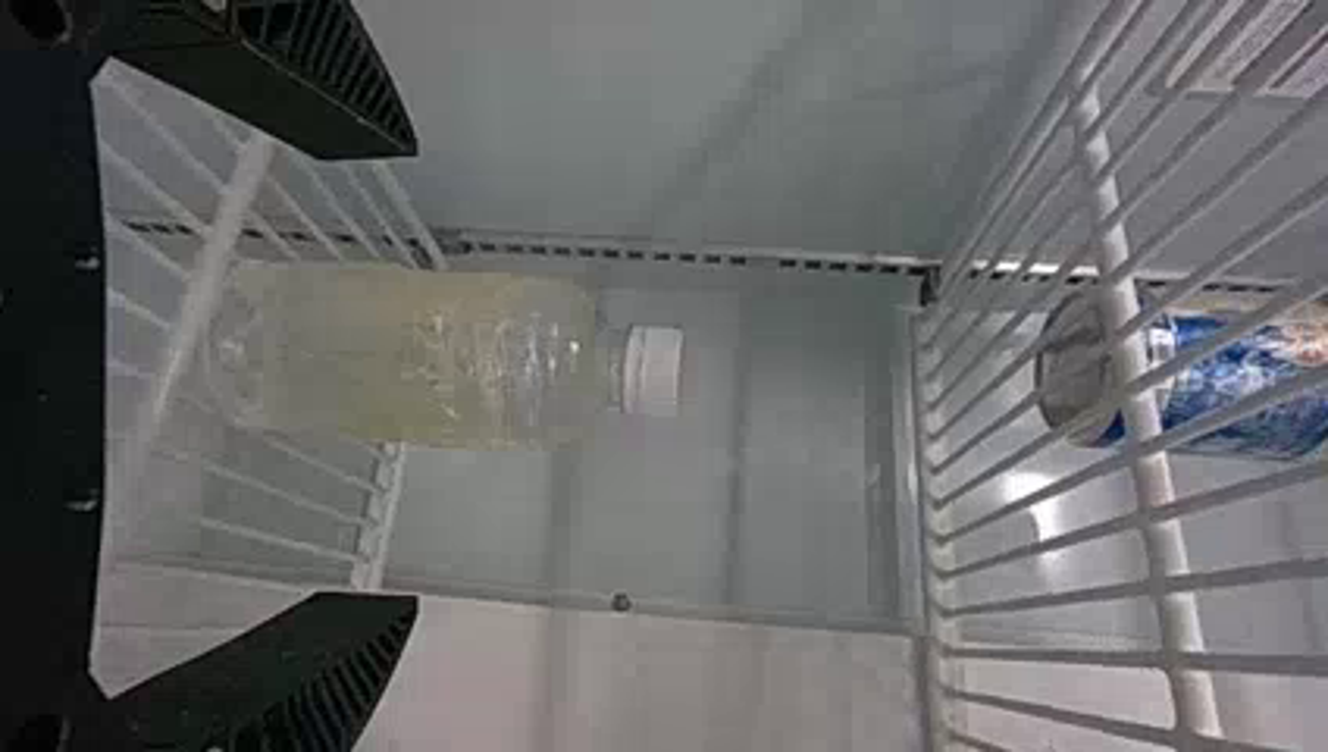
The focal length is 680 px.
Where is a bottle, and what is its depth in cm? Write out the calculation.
Position in the image: (380, 352)
Edges: (436, 442), (448, 274)
Size in the image = sqrt((448 - 436)^2 + (442 - 274)^2) = 168 px
Physical size: about 5.4 cm
Depth = focal length * physical size / size in the image = 680 * 5.4 / 168 = 21.9 cm
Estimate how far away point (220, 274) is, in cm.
21.3
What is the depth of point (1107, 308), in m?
0.197
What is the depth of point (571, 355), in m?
0.214
